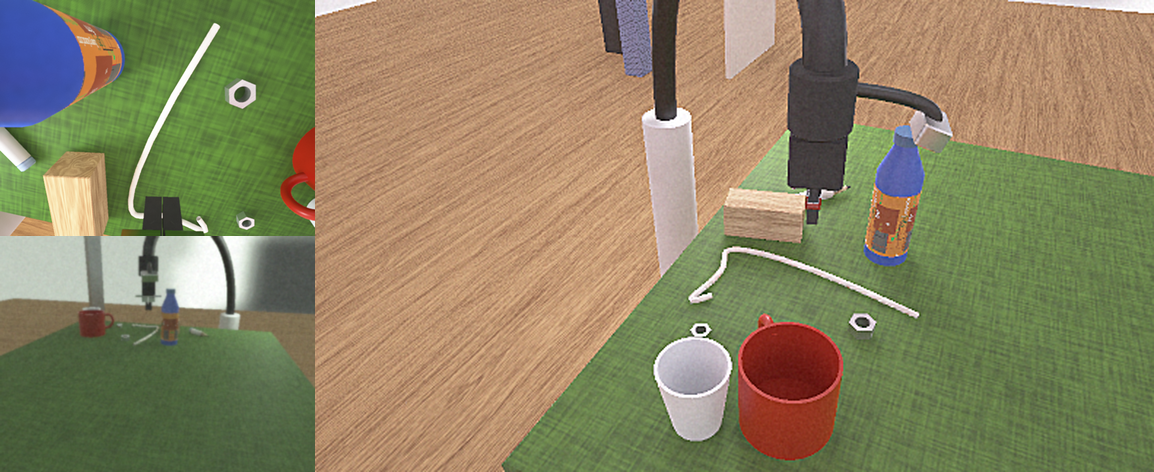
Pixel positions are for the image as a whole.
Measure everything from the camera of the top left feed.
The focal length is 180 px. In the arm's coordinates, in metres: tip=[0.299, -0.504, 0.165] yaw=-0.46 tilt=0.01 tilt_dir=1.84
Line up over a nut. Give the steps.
Nut: pixel (247, 94)
Spot straight below the gripper: (162, 144)
Gap right in the picture ≈ 0.087 m
Gap up in the picture ≈ 0.062 m
Picture right, in the arm's axes = (cos(yaw), sin(yaw)) = (cos(-0.46), sin(-0.46)) = (0.896, -0.444)
Picture up, in the arm's axes = (-sin(yaw), cos(yaw)) = (0.444, 0.896)
Move = gap right · picture right + gap up · picture up = 0.087 · (0.896, -0.444) + 0.062 · (0.444, 0.896) = (0.105, 0.017) m
New position = tip + move = (0.299, -0.504) + (0.105, 0.017) = (0.404, -0.487) m
Distance to move = √(0.105² + 0.017²) = 0.106 m
Lined up before the move (within 0.02 m)? 0.106 ≥ 0.02, so no
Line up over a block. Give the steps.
Block: pixel (77, 194)
Spot straight below the gripper: (162, 144)
Gap right in the picture ≈ -0.084 m
Gap up in the picture ≈ -0.034 m
Picture right, in the arm's axes = (cos(yaw), sin(yaw)) = (cos(-0.46), sin(-0.46)) = (0.896, -0.444)
Picture up, in the arm's axes = (-sin(yaw), cos(yaw)) = (0.444, 0.896)
Move = gap right · picture right + gap up · picture up = -0.084 · (0.896, -0.444) + (-0.034) · (0.444, 0.896) = (-0.090, 0.007) m
New position = tip + move = (0.299, -0.504) + (-0.090, 0.007) = (0.209, -0.497) m
Distance to move = √((-0.090)² + 0.007²) = 0.090 m
Lined up before the move (within 0.02 m)? 0.090 ≥ 0.02, so no
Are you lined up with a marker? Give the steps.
Marker: pixel (15, 151)
Spot straight below the gripper: (162, 144)
Gap right in the picture ≈ -0.167 m
Gap up in the picture ≈ -0.006 m
Picture right, in the arm's axes = (cos(yaw), sin(yaw)) = (cos(-0.46), sin(-0.46)) = (0.896, -0.444)
Picture up, in the arm's axes = (-sin(yaw), cos(yaw)) = (0.444, 0.896)
Move = gap right · picture right + gap up · picture up = -0.167 · (0.896, -0.444) + (-0.006) · (0.444, 0.896) = (-0.152, 0.069) m
New position = tip + move = (0.299, -0.504) + (-0.152, 0.069) = (0.147, -0.435) m
Distance to move = √((-0.152)² + 0.069²) = 0.167 m
Lined up (within 0.02 m)? 0.167 ≥ 0.02, so no
